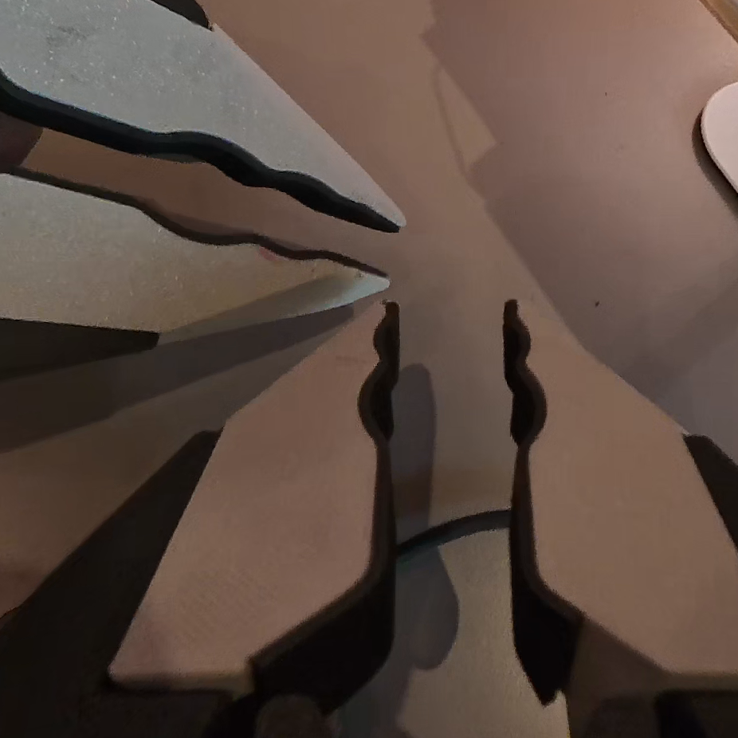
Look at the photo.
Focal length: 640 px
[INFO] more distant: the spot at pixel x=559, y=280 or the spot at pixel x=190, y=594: The spot at pixel x=559, y=280
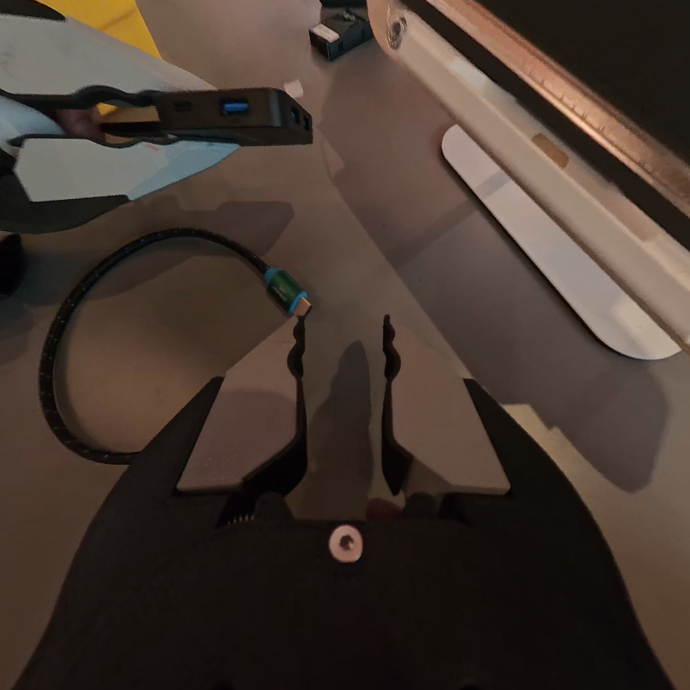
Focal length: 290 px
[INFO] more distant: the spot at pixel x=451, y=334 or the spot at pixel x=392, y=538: The spot at pixel x=451, y=334
